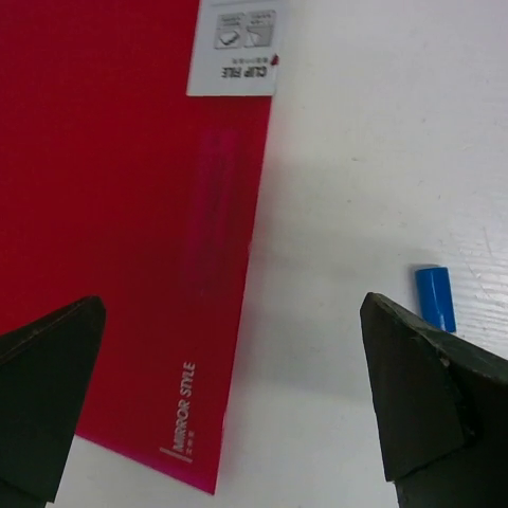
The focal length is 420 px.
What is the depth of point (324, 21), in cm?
22.2
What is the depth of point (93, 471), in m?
0.273
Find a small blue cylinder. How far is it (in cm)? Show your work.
Location: (436, 298)
Endpoints: (418, 302), (451, 297)
Size in pixels = √((451 - 418)² + (302 - 297)²) = 33 px
Actual size ≈ 1.5 cm
Distance from the camera = focal length × actual size / size in pixels = 420 × 1.5 / 33 = 19.1 cm
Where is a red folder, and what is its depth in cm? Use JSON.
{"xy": [100, 233], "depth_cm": 26.9}
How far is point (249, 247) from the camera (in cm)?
22.9
